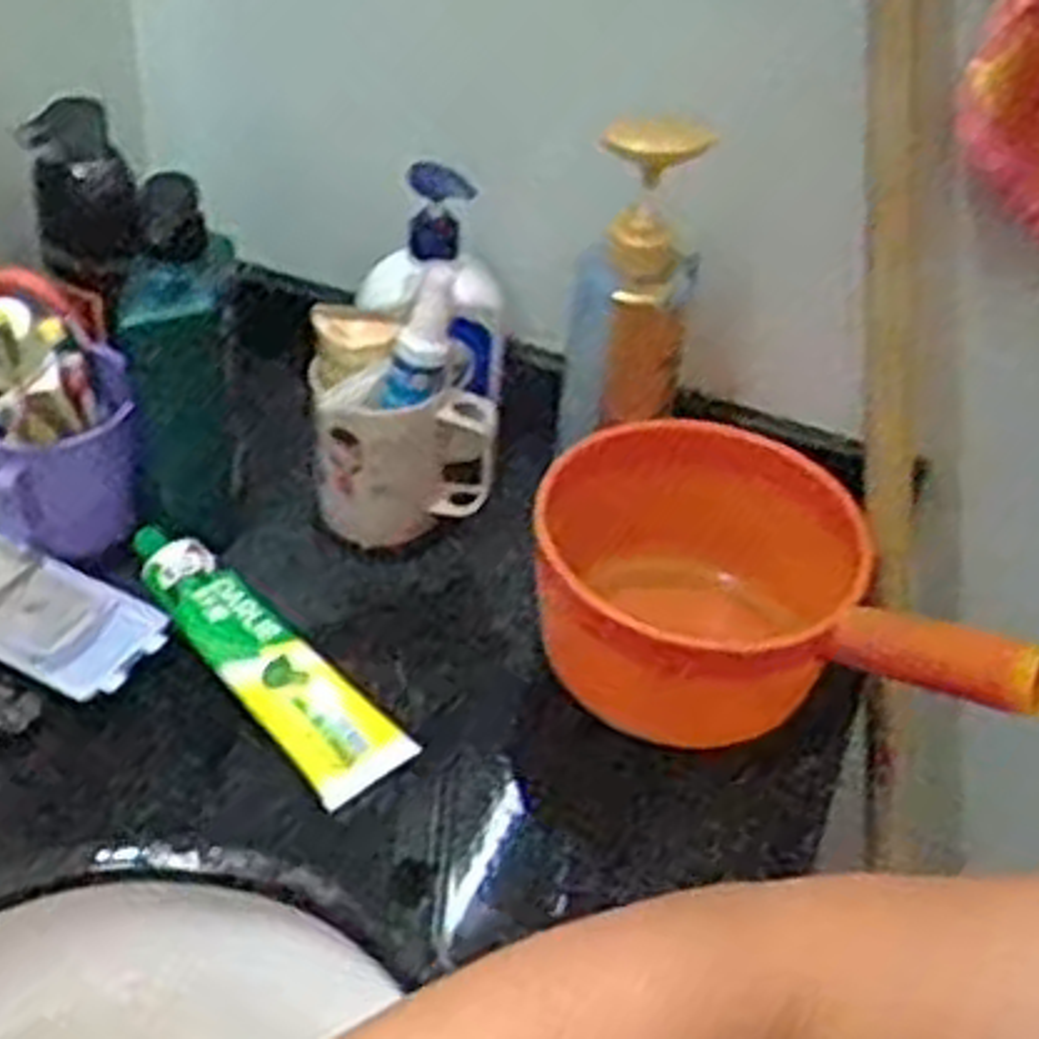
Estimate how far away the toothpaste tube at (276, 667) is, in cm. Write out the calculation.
Edge pixels: (132, 537), (378, 782)
Real size ≈ 18.2 cm
Size in the image = √((378 − 132)² + (782 − 537)²) = 347 px
Focal length ≈ 1440 px
Depth = focal length × real size ÷ size in the image = 1440 × 18.2 ÷ 347 = 75.5 cm
